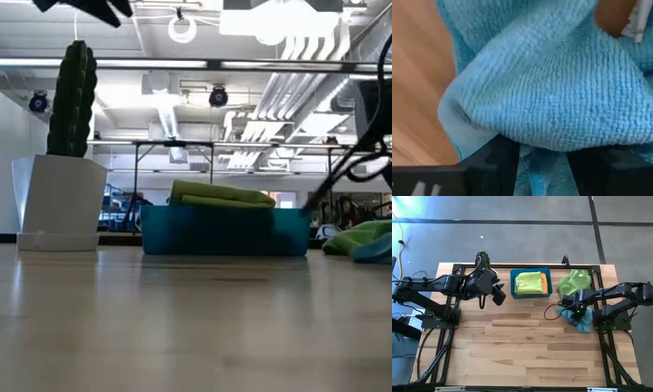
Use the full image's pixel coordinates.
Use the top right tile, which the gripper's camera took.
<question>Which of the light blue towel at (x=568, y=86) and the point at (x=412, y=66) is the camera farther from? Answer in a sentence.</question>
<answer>The more distant is the point at (x=412, y=66).</answer>
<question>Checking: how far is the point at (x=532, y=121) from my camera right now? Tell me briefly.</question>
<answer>7.3 centimetres.</answer>
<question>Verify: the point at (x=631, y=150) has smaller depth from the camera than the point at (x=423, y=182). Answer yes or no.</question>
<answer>no</answer>
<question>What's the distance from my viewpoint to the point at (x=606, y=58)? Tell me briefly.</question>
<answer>Roughly 7.4 centimetres.</answer>
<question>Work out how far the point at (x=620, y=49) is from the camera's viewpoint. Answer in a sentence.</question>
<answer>It's 7.5 centimetres away.</answer>
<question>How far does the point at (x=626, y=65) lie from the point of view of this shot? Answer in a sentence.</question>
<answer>It's 7.3 centimetres away.</answer>
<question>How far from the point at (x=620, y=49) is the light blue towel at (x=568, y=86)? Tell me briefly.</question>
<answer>Estimated: 2.8 centimetres.</answer>
